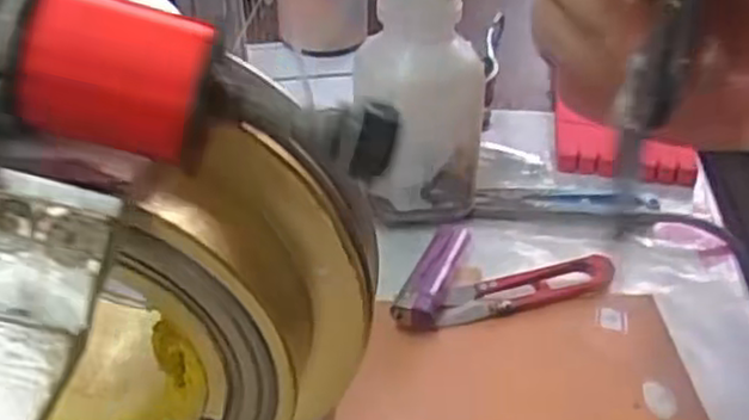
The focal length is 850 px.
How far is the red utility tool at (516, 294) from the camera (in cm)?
40.4
